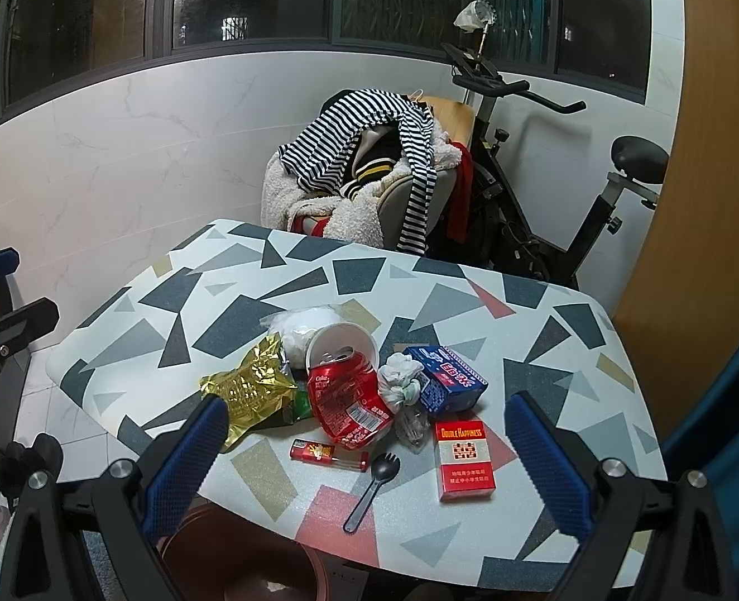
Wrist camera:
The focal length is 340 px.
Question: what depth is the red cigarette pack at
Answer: about 320 mm

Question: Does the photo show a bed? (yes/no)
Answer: no

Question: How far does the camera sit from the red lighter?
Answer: about 340 mm

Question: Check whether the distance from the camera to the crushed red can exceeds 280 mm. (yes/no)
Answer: yes

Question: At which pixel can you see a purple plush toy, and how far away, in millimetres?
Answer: I'd need a view that shows the purple plush toy, and this one doesn't.

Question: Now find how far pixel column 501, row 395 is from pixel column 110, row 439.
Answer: about 1090 mm

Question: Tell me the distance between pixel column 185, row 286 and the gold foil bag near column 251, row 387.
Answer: about 355 mm

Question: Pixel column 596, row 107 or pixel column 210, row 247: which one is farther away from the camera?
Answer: pixel column 596, row 107

